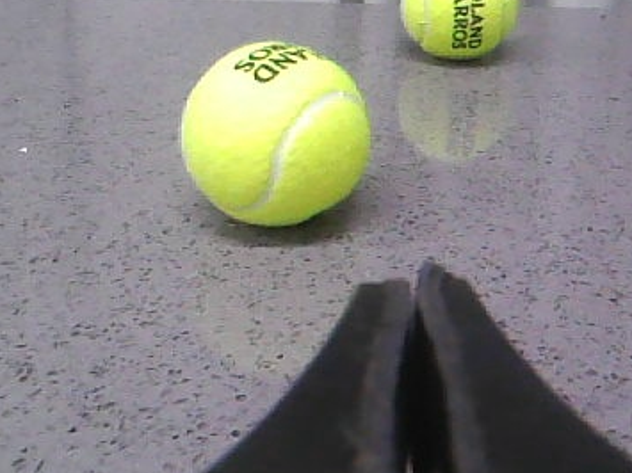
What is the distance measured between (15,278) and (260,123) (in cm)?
9.6

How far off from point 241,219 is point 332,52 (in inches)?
9.11

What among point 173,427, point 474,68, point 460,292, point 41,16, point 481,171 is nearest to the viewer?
point 460,292

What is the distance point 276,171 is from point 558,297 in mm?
102

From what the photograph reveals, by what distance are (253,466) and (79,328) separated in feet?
0.700

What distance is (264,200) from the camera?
0.992 ft

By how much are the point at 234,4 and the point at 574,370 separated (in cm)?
44.6

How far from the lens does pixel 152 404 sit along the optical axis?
248 millimetres

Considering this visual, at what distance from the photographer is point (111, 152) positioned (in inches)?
15.56

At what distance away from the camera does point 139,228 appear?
333 mm

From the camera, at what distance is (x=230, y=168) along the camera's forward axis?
0.975 feet

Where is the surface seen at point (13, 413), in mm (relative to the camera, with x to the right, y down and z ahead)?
(-78, 45, 248)

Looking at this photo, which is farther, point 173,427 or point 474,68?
point 474,68

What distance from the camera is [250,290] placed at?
0.293 meters

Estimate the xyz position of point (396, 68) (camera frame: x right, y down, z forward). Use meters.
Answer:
(0.046, -0.097, 0.496)

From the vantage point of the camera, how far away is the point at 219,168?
299 mm

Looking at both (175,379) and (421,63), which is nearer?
(175,379)

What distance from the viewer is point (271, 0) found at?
0.632 metres

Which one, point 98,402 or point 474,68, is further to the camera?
point 474,68

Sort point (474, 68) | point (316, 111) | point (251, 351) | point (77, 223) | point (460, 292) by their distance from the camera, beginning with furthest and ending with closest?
point (474, 68), point (77, 223), point (316, 111), point (251, 351), point (460, 292)

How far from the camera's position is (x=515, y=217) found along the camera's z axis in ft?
1.089

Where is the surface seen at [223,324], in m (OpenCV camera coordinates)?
(-0.028, 0.027, 0.278)
